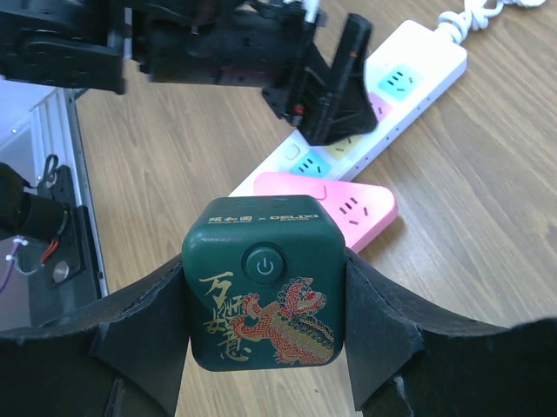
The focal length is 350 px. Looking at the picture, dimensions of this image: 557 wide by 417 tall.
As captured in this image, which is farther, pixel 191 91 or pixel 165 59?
pixel 191 91

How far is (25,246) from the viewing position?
54.8 cm

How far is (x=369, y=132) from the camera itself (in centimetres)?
33.6

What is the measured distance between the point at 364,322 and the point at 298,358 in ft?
0.116

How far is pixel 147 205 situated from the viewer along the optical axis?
0.473 m

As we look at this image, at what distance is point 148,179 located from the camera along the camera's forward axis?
19.16 inches

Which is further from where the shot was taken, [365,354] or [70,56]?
[70,56]

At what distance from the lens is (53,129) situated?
61.9cm

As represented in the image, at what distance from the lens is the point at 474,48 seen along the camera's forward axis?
1.149ft

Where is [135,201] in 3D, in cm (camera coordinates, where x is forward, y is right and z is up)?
(48.5, -20.5, 1.4)

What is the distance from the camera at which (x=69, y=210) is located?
51.8 cm

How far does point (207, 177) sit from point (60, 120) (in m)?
0.372

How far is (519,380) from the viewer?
41 mm

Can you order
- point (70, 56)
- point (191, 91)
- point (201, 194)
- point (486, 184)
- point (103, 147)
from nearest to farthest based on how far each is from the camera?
1. point (70, 56)
2. point (486, 184)
3. point (201, 194)
4. point (191, 91)
5. point (103, 147)

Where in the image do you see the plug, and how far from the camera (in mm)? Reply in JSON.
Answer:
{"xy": [261, 326], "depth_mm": 120}

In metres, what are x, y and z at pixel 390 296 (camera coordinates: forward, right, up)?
(0.090, 0.029, -0.022)

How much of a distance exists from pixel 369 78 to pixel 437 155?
0.105 meters

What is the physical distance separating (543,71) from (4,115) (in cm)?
84.4
